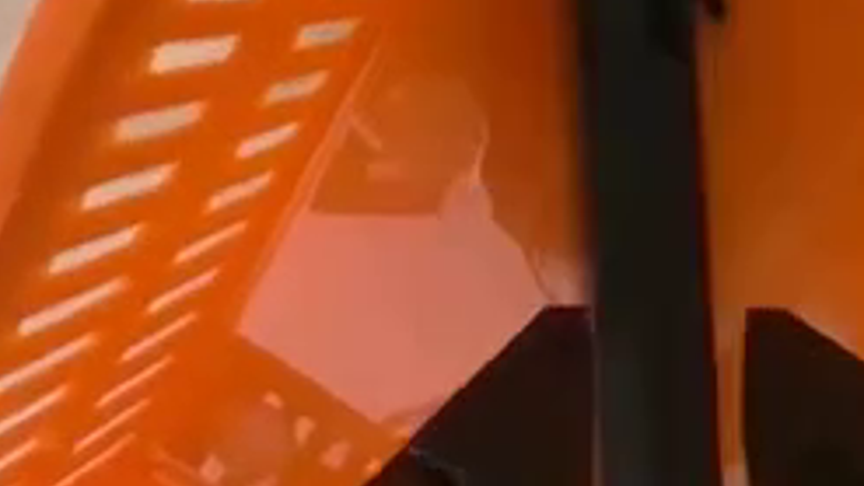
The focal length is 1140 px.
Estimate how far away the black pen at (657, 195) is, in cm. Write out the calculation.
Physical span ≈ 1.3 cm
Opposite edges: (583, 197), (706, 194)
Span in the image = √((706 − 583)² + (197 − 194)²) = 123 px
Distance from the camera = focal length × physical span ÷ span in the image = 1140 × 1.3 ÷ 123 = 12.0 cm
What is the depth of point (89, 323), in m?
0.113
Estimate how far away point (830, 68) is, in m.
0.131
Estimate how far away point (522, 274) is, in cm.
14.1
